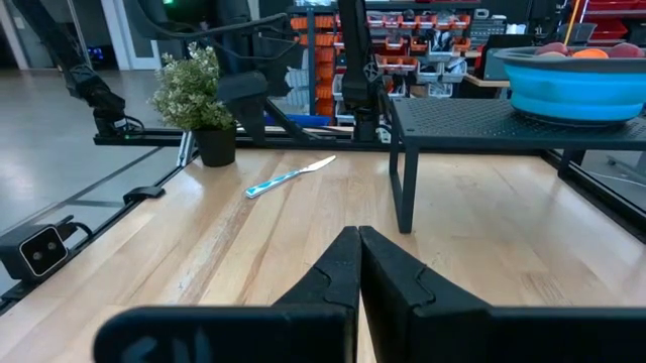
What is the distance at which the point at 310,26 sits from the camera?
249.6 cm

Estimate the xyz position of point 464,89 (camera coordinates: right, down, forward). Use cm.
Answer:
(96.4, -64.2, 222.4)

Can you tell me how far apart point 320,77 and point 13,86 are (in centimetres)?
524.2

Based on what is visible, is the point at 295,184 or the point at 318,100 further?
the point at 318,100

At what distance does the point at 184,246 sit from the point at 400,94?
83.44 inches

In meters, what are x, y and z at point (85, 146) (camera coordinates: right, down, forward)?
(-2.450, -0.369, 3.300)

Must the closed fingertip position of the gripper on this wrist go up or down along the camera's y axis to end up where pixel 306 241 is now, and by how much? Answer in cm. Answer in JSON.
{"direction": "down", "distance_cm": 5.8}

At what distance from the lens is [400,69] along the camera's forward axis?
2213 millimetres

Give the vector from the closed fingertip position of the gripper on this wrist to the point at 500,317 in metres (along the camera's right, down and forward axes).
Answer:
(0.008, -0.004, -0.075)

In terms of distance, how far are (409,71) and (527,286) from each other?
6.882 feet

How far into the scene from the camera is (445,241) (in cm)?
41.8

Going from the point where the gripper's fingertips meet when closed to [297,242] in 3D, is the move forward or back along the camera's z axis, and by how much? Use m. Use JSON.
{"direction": "forward", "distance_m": 0.310}

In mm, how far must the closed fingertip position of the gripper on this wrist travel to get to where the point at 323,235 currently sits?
328

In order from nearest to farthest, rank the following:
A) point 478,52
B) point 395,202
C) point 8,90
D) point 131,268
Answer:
point 131,268
point 395,202
point 478,52
point 8,90

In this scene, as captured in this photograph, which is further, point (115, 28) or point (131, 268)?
point (115, 28)

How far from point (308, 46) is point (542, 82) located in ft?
7.956

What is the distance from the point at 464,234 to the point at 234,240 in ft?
0.999

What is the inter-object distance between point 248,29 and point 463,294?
15.63 inches

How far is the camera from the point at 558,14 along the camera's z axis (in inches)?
147.68

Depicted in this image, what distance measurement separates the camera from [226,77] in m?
0.352

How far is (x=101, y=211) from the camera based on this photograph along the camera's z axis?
2.111 meters

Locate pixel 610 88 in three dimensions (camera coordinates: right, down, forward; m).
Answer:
(0.314, -0.104, 0.354)

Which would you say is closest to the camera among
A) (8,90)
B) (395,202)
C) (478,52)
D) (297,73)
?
(395,202)

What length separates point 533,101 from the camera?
16.14 inches

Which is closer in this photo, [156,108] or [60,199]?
[156,108]

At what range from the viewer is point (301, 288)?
0.209 ft

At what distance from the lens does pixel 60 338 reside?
29.0 cm
